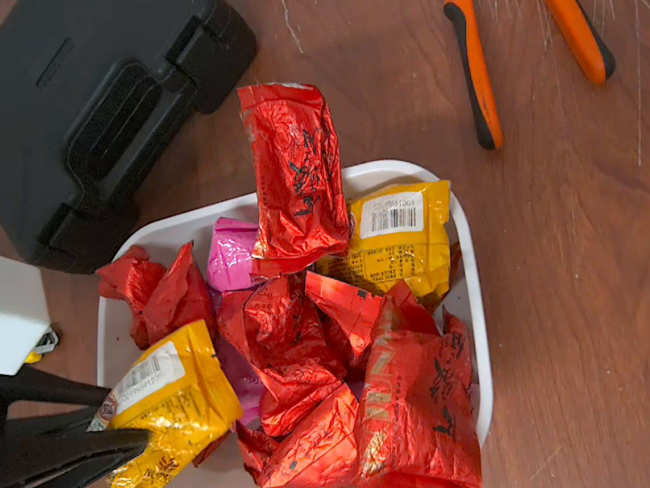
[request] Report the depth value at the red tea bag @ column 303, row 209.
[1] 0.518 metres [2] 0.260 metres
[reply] [2] 0.260 metres
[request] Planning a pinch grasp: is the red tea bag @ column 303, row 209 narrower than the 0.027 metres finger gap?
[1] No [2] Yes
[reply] [1] No
